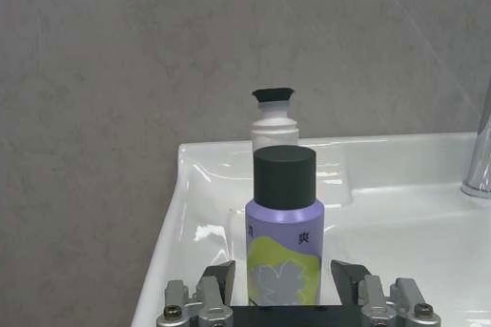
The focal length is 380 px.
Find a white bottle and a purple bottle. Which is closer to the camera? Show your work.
White bottle: pixel (276, 129), depth ≈ 29.8 cm
Purple bottle: pixel (284, 214), depth ≈ 19.2 cm
Depths: 19.2 < 29.8
Answer: purple bottle
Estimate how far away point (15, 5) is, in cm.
42.0
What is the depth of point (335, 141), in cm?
50.0
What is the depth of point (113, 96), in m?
0.463
